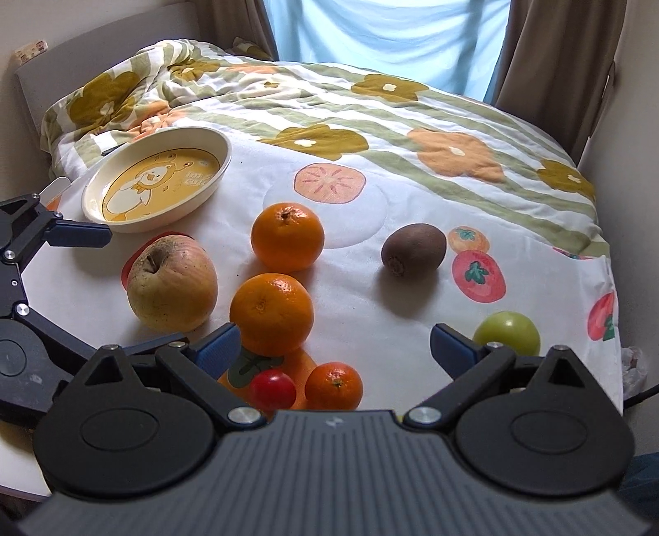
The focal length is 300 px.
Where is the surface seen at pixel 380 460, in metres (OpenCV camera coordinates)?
(0.008, 0.036, 0.045)

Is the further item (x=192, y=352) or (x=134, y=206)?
(x=134, y=206)

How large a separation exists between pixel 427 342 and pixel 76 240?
0.273 meters

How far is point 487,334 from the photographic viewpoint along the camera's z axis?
19.2 centimetres

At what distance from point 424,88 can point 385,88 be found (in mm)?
155

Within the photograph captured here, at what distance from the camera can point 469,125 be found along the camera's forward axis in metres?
0.879

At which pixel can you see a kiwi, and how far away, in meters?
(413, 250), 0.246 meters

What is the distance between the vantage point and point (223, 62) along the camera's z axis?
1153 mm

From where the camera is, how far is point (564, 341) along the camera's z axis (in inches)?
8.70

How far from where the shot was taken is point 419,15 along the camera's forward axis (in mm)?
1094

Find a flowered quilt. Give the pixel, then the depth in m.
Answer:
(371, 103), 0.947 m

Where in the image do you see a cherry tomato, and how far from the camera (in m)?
(273, 390), 0.175 m

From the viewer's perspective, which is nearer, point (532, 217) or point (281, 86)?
point (532, 217)

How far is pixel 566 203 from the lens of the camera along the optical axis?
63.1 centimetres

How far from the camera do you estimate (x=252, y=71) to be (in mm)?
1067

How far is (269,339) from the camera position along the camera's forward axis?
0.633 ft

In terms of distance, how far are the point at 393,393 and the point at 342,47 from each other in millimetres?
1657

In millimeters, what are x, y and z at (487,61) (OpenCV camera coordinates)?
(751, -930, 1128)

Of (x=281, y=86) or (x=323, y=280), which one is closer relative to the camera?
(x=323, y=280)

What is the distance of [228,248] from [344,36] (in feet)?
5.022

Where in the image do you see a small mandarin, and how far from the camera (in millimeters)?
[334,386], 175 millimeters

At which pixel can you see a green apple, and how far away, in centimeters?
(507,332), 18.2 centimeters
